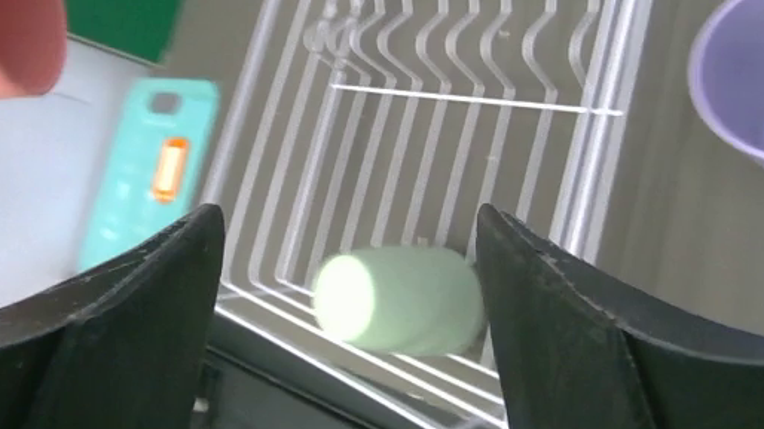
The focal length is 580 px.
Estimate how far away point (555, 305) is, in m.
0.09
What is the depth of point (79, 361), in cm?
7.0
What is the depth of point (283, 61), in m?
0.66
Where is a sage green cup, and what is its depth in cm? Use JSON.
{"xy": [385, 300], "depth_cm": 34.8}
